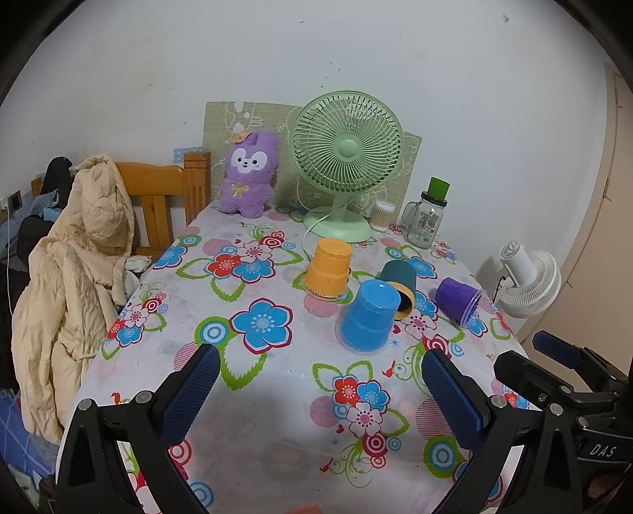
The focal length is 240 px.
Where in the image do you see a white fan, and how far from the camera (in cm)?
(527, 276), 62.2 cm

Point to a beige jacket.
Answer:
(74, 276)

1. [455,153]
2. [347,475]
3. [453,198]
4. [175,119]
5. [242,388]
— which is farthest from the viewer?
[453,198]

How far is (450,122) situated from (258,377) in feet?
2.538

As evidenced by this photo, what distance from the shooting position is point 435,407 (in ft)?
0.809

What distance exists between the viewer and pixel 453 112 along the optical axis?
0.507 meters

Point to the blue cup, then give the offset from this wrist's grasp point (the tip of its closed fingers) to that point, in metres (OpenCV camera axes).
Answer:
(367, 317), offset (0.057, 0.013, 0.145)

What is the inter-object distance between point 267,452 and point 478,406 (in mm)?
202

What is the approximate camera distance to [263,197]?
0.562 metres

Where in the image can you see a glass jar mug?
(427, 216)

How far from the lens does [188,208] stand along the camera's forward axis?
1.987ft

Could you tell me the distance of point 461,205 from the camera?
27.08 inches

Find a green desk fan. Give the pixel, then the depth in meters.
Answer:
(346, 158), 0.406 meters

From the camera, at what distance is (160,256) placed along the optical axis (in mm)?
669

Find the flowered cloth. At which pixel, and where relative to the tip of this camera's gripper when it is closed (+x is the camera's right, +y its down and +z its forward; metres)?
(277, 394), offset (-0.045, 0.094, 0.108)

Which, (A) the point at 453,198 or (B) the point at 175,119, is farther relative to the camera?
(A) the point at 453,198

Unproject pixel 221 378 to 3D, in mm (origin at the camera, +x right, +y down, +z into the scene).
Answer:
(-109, 114, 239)

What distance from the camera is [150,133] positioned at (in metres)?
0.492

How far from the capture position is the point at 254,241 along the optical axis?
486mm

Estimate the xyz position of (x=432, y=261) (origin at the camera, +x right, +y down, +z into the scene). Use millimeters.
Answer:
(281, -35, 559)

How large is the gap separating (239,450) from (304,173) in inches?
18.37

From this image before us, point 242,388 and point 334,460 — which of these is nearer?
point 334,460

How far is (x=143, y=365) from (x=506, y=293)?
102.6cm
